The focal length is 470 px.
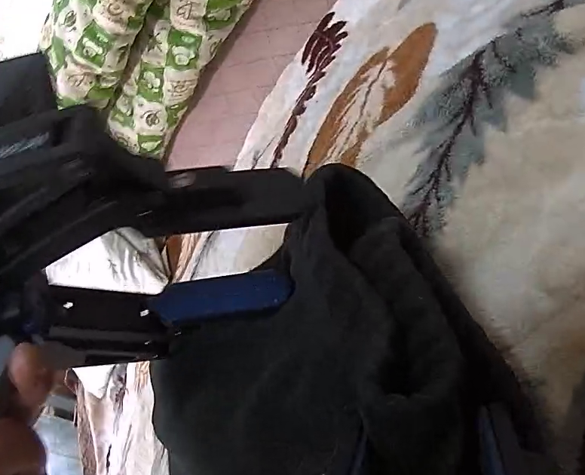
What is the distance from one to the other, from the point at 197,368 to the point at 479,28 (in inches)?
8.31

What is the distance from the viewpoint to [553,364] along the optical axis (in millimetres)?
103

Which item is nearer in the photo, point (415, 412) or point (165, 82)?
point (415, 412)

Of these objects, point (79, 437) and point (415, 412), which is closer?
point (415, 412)

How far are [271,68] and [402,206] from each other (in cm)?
35.9

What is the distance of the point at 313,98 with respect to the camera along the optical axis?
1.296ft

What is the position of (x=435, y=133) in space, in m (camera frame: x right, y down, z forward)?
(0.063, -0.049, 0.200)

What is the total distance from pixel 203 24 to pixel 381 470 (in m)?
0.433

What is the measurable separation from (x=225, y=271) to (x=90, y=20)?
0.909 feet

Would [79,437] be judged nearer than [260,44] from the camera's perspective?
No

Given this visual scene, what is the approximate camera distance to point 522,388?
0.108 meters

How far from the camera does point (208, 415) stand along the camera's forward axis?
0.195 m

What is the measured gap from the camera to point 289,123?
427mm

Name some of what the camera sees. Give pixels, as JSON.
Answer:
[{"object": "pants", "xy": [338, 383]}]

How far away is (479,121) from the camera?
0.570 feet

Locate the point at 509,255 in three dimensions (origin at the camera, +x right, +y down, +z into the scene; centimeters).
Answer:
(6.7, 0.5, 13.3)

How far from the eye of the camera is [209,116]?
0.560m

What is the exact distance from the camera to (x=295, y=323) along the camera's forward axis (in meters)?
0.180
